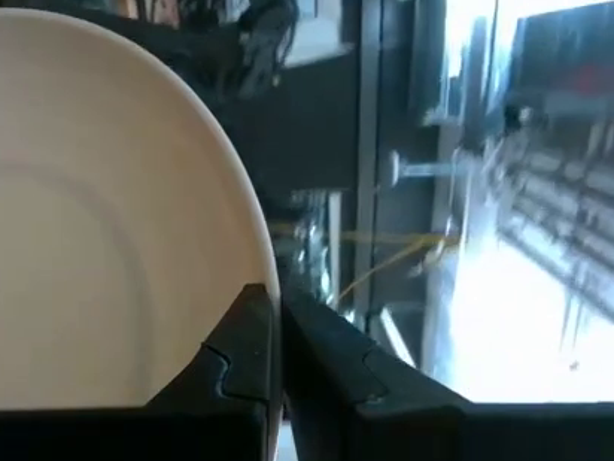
Find the depth of the spot at pixel [294, 387]. Roughly is fine. Answer: Its depth is about 9 centimeters.
Distance from the spot at pixel [486, 209] to the spot at pixel [288, 321]? Roughly is fine. Answer: About 386 centimeters.
Which is the more faraway one, the spot at pixel [486, 209] or the spot at pixel [575, 272]? Answer: The spot at pixel [486, 209] is farther.
how far away is the spot at pixel [288, 321] from the camera in this shot
Roughly is fine. Answer: The camera is 9 centimeters from the spot at pixel [288, 321].
What's the depth of the spot at pixel [233, 387] in this frame? Roughly is fine. Answer: Close to 6 centimeters.
